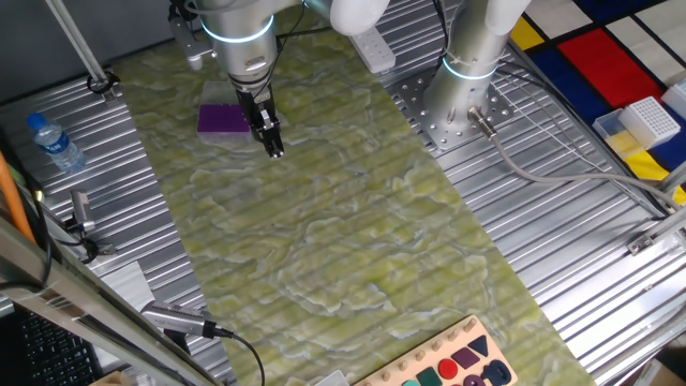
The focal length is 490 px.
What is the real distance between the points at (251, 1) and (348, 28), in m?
0.129
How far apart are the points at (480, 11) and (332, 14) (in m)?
0.420
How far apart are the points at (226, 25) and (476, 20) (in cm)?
52.0
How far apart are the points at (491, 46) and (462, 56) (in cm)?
6.3
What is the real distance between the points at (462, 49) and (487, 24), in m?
0.090
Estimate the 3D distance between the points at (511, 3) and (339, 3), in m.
0.431
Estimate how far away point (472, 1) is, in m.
0.932
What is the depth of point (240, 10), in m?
0.637
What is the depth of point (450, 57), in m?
1.066
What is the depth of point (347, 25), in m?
0.635
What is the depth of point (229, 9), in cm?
63.1
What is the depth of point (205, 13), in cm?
65.4
